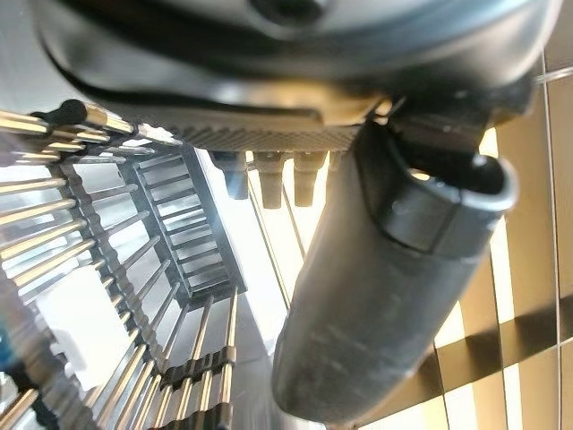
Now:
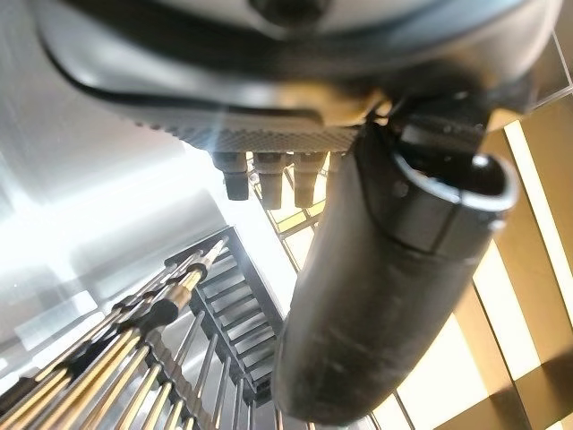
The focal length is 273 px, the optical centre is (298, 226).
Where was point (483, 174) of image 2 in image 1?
on the gripper
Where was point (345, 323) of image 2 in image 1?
on the gripper
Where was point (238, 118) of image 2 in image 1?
on the gripper
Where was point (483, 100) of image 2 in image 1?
on the gripper
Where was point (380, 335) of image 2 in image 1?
on the gripper
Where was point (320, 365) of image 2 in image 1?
on the gripper
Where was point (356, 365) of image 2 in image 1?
on the gripper
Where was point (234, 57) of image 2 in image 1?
on the gripper
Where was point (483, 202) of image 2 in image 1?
on the gripper
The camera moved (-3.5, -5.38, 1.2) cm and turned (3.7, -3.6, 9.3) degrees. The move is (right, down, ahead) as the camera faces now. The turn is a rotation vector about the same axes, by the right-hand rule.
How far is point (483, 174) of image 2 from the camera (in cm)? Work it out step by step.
Same point in image 1: it moves with the camera, so can't triangulate
Depth by eye ≈ 5.2 cm
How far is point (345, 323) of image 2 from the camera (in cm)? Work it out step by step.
Same point in image 1: it moves with the camera, so can't triangulate
Depth by eye ≈ 6.2 cm
